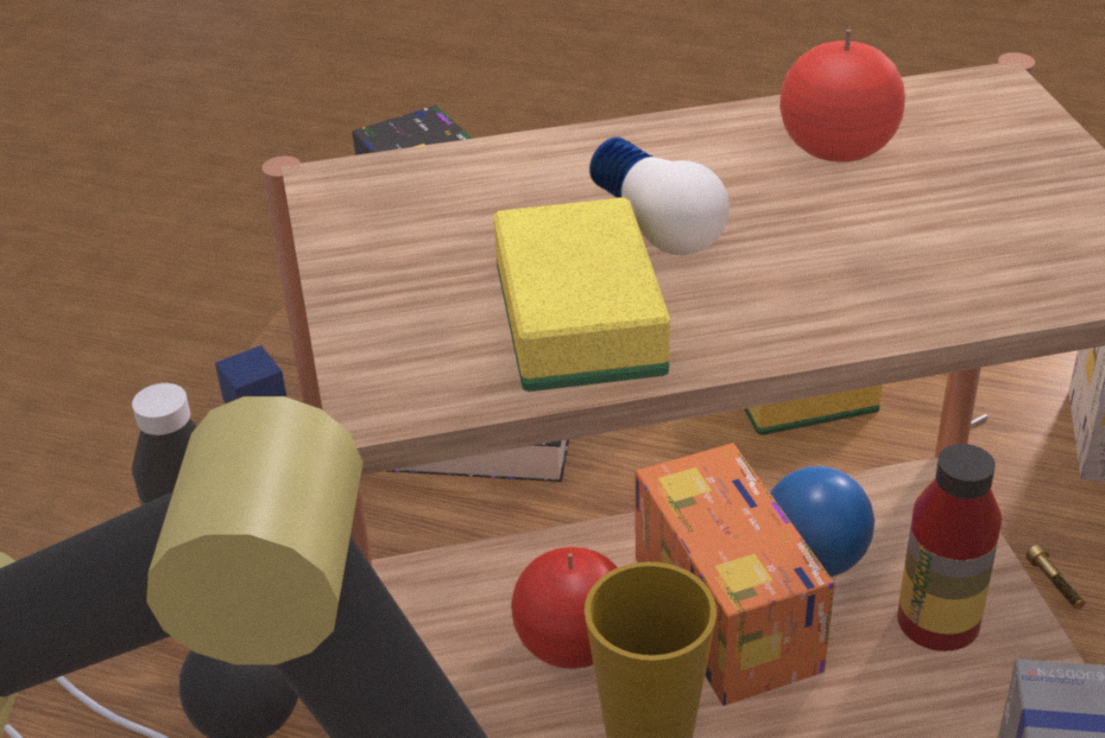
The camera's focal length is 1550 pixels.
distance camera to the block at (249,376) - 107.8 centimeters
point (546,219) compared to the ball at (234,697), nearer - Point (546,219)
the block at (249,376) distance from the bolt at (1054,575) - 54.6 centimeters
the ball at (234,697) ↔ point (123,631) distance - 29.5 centimeters
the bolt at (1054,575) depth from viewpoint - 94.2 centimeters
